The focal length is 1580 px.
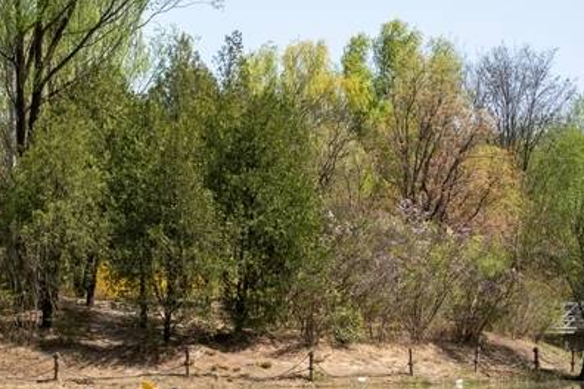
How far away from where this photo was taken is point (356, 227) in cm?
4566

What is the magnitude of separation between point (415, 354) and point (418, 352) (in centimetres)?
19

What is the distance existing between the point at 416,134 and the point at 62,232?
74.8 feet

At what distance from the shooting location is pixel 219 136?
42920mm

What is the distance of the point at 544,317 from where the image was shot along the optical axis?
163 ft

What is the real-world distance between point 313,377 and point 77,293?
10.8 metres

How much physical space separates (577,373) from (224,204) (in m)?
13.3

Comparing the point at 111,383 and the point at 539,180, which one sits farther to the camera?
the point at 539,180

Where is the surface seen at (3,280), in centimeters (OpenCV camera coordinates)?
(-798, 239, 4335)

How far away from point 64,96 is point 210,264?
25.8 ft

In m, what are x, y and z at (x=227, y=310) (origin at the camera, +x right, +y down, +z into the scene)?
(-1.77, 3.20, 43.59)

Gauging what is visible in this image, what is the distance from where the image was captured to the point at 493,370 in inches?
1815

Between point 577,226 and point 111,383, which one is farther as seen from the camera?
point 577,226

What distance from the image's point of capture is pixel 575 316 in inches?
2373

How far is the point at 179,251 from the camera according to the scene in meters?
41.5

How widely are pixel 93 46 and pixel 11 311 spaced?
9527 millimetres

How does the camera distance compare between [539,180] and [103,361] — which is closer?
[103,361]

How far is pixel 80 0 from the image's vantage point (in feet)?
153

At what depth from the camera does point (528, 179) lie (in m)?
62.1

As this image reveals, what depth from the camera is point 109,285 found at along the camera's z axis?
46182 mm

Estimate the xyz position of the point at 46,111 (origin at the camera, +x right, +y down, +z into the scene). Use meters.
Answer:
(-6.93, -2.36, 44.34)
